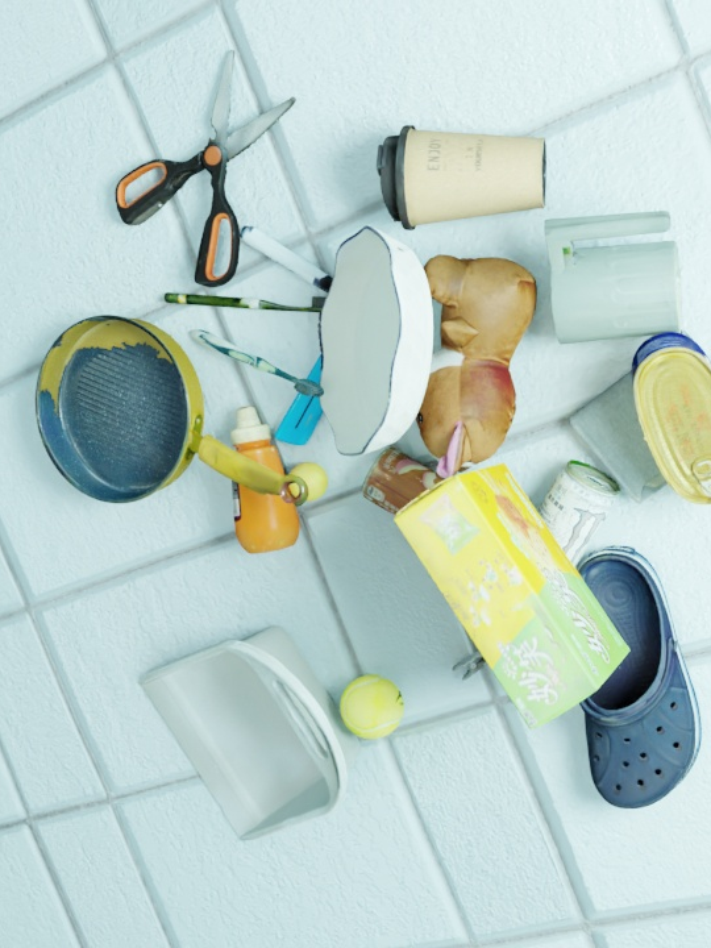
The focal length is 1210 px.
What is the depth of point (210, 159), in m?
1.187
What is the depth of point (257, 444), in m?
1.201
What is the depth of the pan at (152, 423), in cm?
122.7
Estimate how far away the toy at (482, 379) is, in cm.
108.3
